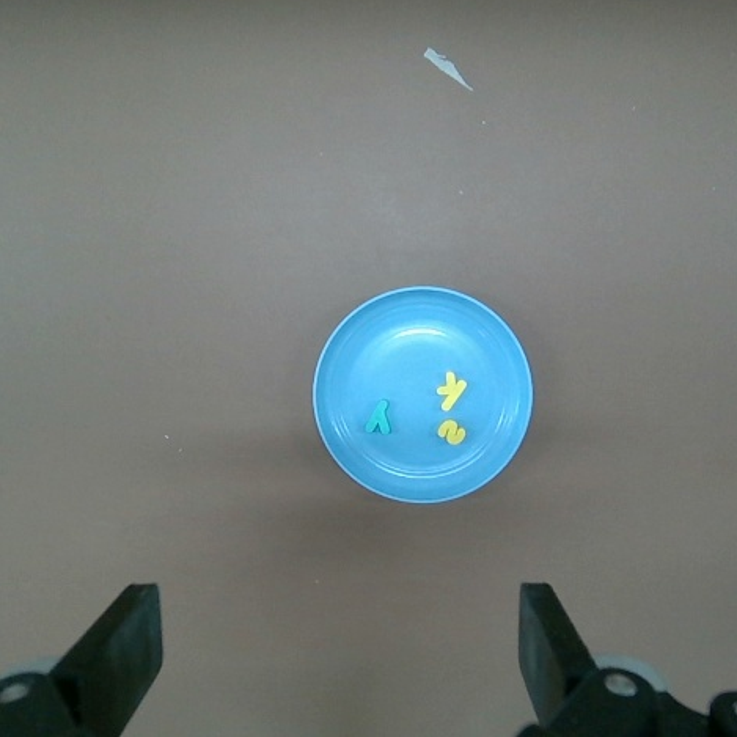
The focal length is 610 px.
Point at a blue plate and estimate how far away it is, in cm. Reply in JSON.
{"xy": [423, 384], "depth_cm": 56.6}
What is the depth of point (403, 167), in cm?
55.3
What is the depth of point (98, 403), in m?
0.578
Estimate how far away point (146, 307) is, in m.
0.569
